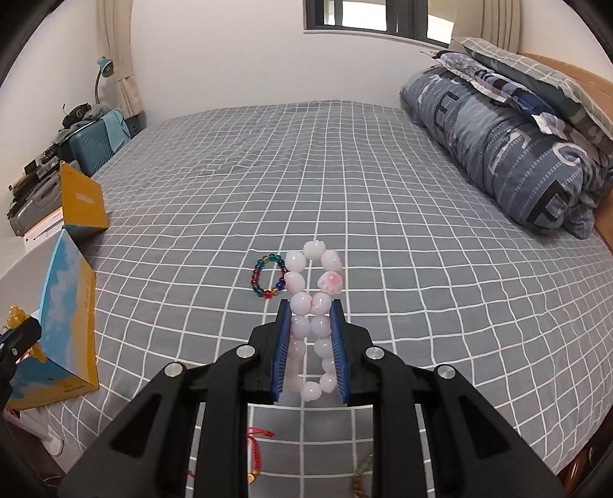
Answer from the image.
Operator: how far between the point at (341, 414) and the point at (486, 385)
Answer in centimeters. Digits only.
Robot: 17.1
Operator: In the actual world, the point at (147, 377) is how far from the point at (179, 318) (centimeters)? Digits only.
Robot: 9.2
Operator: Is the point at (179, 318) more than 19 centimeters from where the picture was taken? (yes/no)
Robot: Yes
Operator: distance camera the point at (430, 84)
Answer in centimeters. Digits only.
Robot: 64.9
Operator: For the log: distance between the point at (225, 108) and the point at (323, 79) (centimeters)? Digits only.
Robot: 49.6
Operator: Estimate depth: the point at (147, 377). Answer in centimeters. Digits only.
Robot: 19.5
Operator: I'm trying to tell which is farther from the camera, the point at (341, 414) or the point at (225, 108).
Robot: point at (225, 108)
